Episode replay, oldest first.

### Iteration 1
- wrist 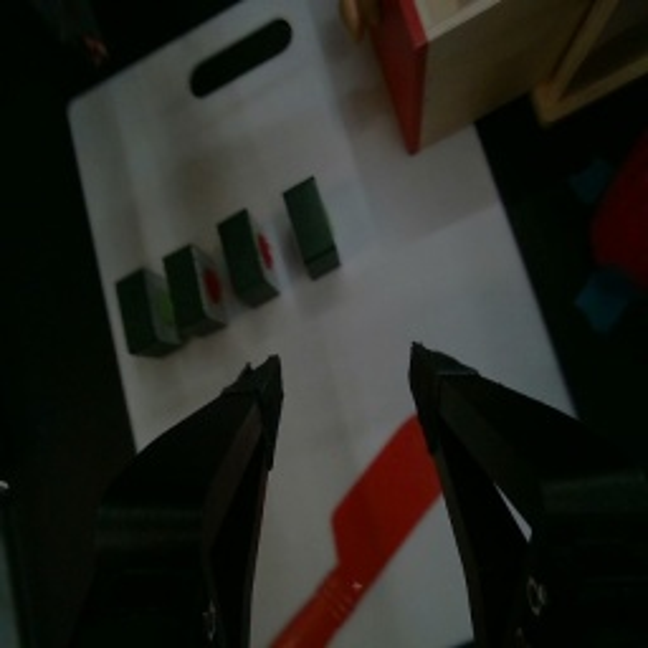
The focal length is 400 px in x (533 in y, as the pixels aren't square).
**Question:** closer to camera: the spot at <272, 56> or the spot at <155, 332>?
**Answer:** the spot at <155, 332>

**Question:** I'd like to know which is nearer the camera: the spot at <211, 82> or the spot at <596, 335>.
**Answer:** the spot at <596, 335>

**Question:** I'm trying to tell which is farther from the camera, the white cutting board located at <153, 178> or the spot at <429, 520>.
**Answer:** the white cutting board located at <153, 178>

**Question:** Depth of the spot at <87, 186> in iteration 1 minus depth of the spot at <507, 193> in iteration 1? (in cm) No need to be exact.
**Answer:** 4 centimetres


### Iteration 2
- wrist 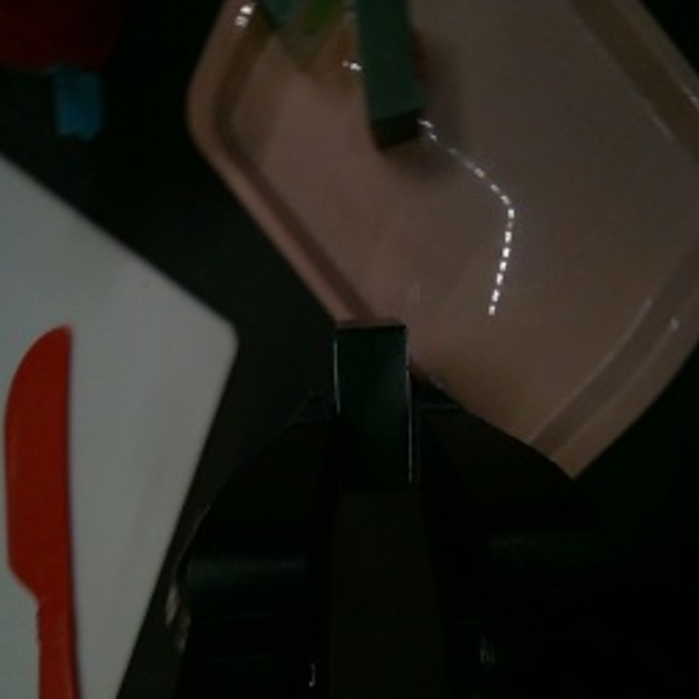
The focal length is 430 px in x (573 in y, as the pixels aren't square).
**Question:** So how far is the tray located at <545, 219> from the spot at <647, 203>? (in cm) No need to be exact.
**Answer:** 4 centimetres

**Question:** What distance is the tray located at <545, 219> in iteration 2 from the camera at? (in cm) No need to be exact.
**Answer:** 19 centimetres

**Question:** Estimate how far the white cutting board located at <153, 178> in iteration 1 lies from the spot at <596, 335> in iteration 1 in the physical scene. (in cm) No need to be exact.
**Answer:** 31 centimetres

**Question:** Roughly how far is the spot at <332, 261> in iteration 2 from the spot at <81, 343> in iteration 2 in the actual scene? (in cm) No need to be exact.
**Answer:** 14 centimetres

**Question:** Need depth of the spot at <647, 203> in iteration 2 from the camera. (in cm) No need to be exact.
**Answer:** 18 centimetres

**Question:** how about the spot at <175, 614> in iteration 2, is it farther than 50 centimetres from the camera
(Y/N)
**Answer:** N

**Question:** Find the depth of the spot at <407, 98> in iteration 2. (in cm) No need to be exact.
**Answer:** 15 centimetres

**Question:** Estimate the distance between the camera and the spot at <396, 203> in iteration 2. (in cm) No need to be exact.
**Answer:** 20 centimetres

